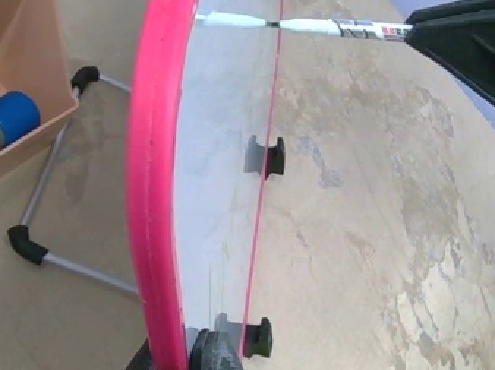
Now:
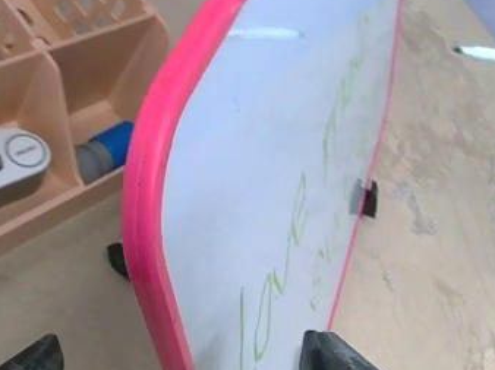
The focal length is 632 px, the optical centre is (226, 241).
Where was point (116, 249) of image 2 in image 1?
[18, 231]
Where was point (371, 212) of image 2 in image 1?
[279, 170]
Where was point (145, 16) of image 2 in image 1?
out of view
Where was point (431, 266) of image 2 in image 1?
[340, 219]
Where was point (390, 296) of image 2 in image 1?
[305, 252]
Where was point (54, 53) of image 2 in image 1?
out of view
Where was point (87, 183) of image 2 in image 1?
out of view
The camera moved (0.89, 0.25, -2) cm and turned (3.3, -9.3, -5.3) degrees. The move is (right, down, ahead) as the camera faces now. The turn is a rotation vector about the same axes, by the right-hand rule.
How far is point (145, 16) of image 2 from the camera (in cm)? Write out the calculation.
Match in image 1: out of view, so can't triangulate
Estimated depth ≈ 36.0 cm
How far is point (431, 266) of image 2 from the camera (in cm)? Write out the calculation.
Match in image 1: (340, 219)
Lens distortion: small
Without the rotation = (340, 219) rotated by (-3.3, 9.3, 5.3) degrees = (450, 271)
Parallax in x = 450 − 431 = 19 px
Pixels from centre = 450 − 226 = 224 px
Depth = (focal length × move right − pixels from centre × move ahead) / parallax = (632 × 0.89 − 224 × (-2)) / 19 = (562.48 − (-448)) / 19 = 1010.48 / 19 = 53.2 cm
